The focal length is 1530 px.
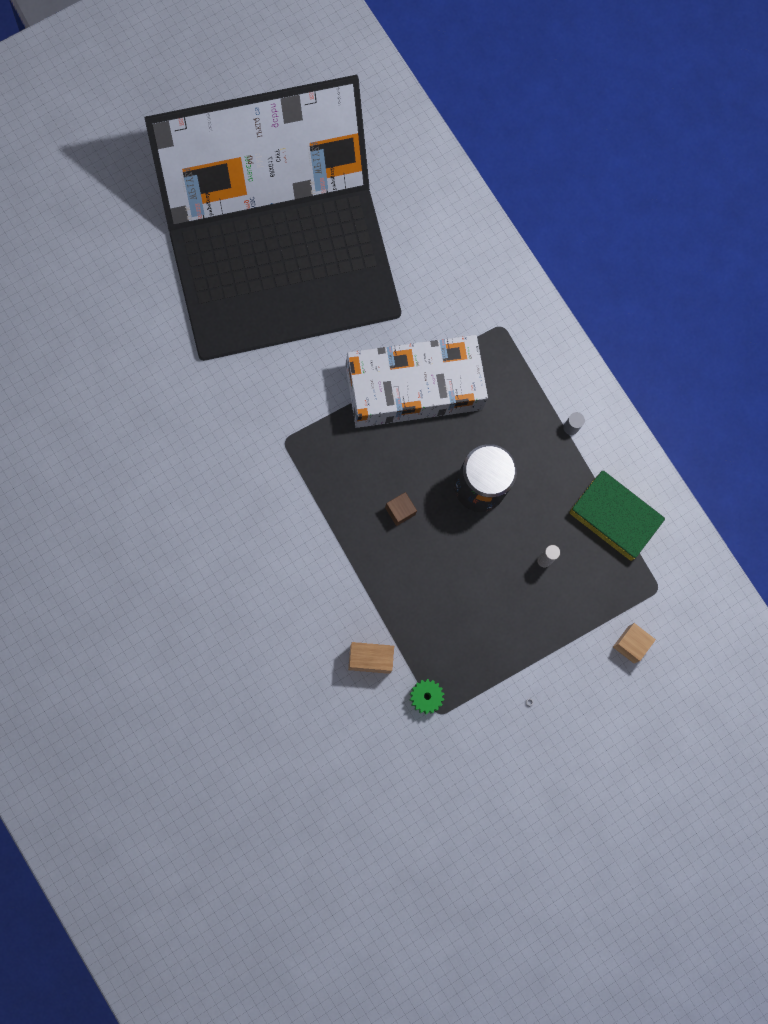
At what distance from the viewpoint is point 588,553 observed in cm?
217.3

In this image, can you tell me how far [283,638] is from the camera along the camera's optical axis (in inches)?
83.47

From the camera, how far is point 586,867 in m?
2.09

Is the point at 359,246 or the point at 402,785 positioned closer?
the point at 402,785

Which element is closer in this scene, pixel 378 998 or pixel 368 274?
pixel 378 998

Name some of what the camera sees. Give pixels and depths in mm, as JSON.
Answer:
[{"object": "can", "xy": [485, 478], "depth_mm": 2071}]

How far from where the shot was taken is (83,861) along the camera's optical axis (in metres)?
2.04

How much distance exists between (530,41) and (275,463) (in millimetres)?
1467

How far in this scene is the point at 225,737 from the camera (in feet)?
6.85

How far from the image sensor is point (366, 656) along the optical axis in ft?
6.82

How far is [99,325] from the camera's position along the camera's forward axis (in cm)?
219.0

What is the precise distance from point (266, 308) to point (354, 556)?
1.250ft

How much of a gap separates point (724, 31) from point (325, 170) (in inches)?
55.98

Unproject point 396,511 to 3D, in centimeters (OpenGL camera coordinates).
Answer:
(1.7, 0.1, -213.3)

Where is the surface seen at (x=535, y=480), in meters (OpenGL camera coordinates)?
(0.217, 0.045, -2.189)

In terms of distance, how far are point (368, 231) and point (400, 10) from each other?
116.7cm

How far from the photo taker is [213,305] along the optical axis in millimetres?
2195
